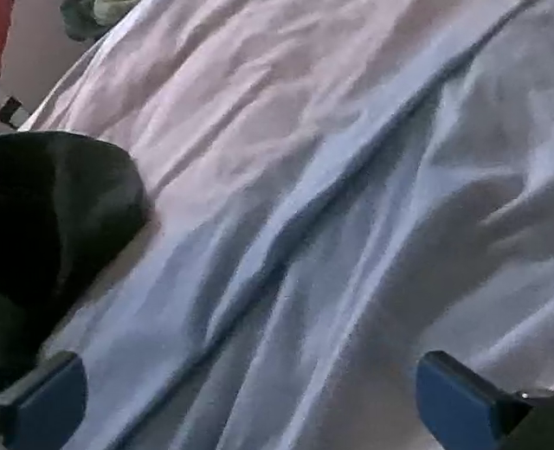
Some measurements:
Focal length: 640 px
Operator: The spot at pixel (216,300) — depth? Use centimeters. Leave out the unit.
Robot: 29.3
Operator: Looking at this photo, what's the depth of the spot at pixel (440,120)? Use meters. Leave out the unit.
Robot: 0.265
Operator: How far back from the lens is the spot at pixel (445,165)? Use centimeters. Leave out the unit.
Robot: 24.9
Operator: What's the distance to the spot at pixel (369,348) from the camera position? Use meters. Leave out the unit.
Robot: 0.217
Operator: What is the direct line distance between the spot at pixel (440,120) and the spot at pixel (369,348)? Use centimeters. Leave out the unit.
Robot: 10.6
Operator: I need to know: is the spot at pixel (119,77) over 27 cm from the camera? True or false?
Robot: true
